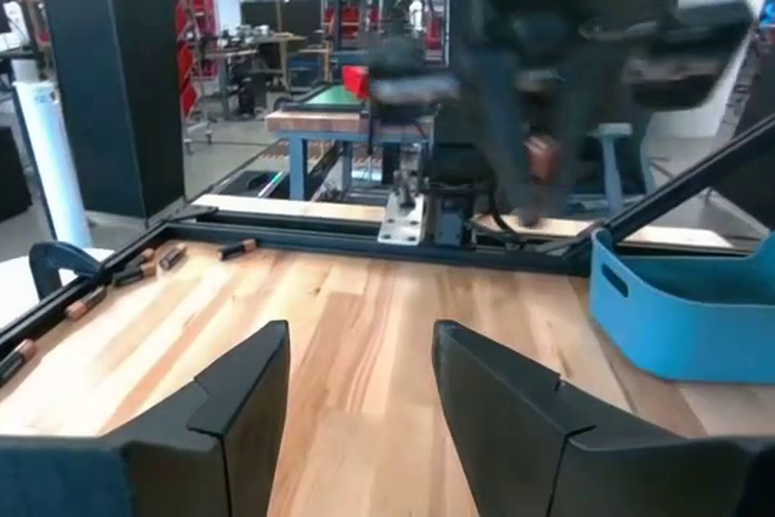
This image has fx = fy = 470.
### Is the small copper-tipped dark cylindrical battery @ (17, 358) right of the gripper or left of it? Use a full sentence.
Relative to the gripper, the small copper-tipped dark cylindrical battery @ (17, 358) is on the left.

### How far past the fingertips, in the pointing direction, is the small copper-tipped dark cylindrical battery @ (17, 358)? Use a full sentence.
The remaining forward travel before the fingers are even with the small copper-tipped dark cylindrical battery @ (17, 358) is 23.3 centimeters.

